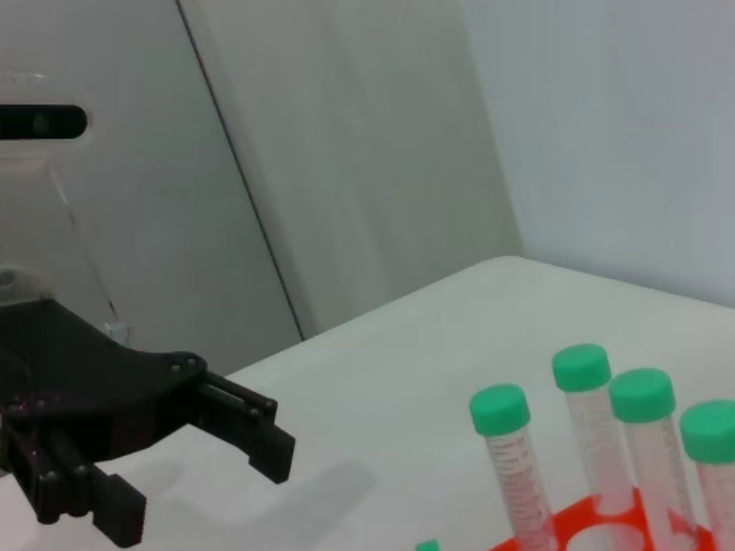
Query: Find the difference in distance from the camera, the spot at x=247, y=247 versus the spot at x=517, y=428. Answer in cm. Leave out the unit.
Result: 142
Query: Which sits in front relative to the camera, the spot at x=523, y=464 or the spot at x=191, y=36?
Result: spot at x=523, y=464
Query: what depth is the spot at x=200, y=122 at
Answer in cm. Leave out the unit.
Result: 167
Query: Distance between the spot at x=523, y=464 and the spot at x=515, y=548 please
Answer in cm. Leave out the unit.
Result: 4
Query: What's nearer the camera in this picture, the spot at x=515, y=548 or the spot at x=159, y=269?
Result: spot at x=515, y=548
Query: Distance between the spot at x=159, y=269 and the spot at x=191, y=36 please
Answer in cm. Leave out the unit.
Result: 41
Query: Please compute the straight-line distance between the spot at x=517, y=428 and the spot at x=200, y=122. Answer in cm. Leave out the unit.
Result: 142
